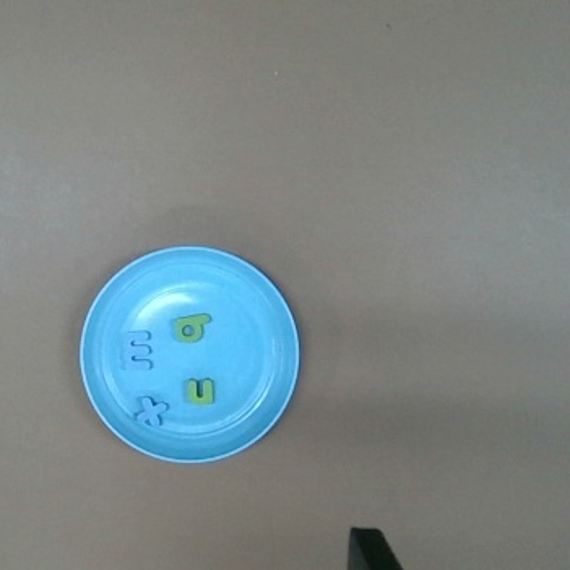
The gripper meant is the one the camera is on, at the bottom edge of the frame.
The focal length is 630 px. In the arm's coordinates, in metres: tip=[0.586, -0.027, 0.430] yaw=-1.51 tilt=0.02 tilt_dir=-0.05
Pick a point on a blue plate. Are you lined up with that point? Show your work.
Blue plate: at (190, 333)
Where the gripper would land: (190, 360)
Gap right in the image ≈ 0.001 m
Gap up in the image ≈ 0.025 m
Image right, in the arm's axes = (cos(yaw), sin(yaw)) = (cos(-1.51), sin(-1.51)) = (0.061, -0.998)
Image up, in the arm's axes = (-sin(yaw), cos(yaw)) = (0.998, 0.061)
Move = gap right × image right + gap up × image up = 0.001 × (0.061, -0.998) + 0.025 × (0.998, 0.061) = (0.025, 0.001) m
Target = tip + move = (0.586, -0.027) + (0.025, 0.001) = (0.611, -0.026) m
Length of the move = √(0.025² + 0.001²) = 0.025 m
Lined up (within 0.02 m)? 0.025 ≥ 0.02, so no
